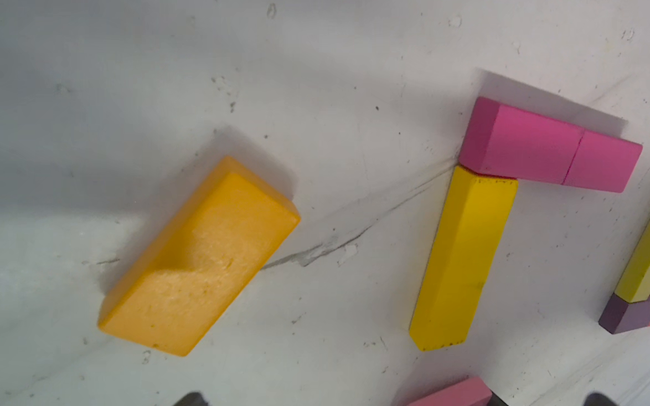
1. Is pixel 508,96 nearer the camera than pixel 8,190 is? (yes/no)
No.
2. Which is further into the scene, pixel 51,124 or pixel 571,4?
pixel 571,4
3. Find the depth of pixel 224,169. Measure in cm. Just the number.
12.2
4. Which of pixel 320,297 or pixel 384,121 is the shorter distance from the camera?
pixel 384,121
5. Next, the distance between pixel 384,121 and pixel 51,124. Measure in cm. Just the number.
9.6
